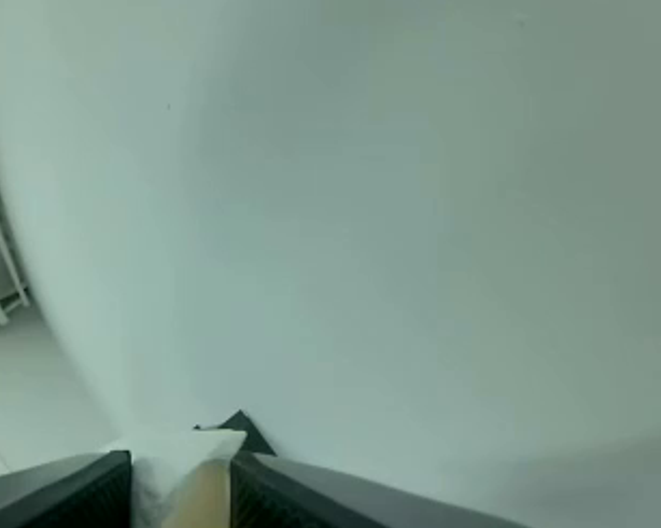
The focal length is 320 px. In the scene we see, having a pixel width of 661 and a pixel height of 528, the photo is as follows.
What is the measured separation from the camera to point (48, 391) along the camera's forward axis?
64.16 inches

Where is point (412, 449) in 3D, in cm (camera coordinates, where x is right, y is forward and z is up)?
(6.0, 20.5, -11.6)

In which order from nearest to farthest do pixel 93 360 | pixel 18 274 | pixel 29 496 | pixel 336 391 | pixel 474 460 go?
pixel 29 496 → pixel 474 460 → pixel 336 391 → pixel 93 360 → pixel 18 274

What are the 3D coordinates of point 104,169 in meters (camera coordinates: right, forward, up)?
(-0.238, 0.294, 0.114)

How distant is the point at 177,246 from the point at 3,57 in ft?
1.943

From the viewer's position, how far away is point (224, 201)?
21.4 centimetres

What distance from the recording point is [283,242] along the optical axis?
0.202 metres

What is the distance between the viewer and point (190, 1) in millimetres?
157

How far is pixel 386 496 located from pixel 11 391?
2.775 m

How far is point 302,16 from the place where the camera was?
0.137 metres

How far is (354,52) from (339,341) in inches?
6.12

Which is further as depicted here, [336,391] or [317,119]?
[336,391]

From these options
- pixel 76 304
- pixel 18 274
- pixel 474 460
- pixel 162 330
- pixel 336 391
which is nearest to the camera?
pixel 474 460

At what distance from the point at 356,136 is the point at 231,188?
0.305ft

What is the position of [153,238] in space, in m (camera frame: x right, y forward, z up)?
(-0.172, 0.291, 0.029)

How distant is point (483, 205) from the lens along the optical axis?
13.7cm

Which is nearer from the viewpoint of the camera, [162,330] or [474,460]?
[474,460]

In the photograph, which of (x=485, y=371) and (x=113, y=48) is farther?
(x=113, y=48)

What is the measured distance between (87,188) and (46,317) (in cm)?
223.8

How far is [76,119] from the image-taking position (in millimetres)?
285

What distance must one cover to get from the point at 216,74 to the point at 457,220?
0.495 feet

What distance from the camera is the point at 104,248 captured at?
0.388m

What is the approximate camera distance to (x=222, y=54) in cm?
16.6
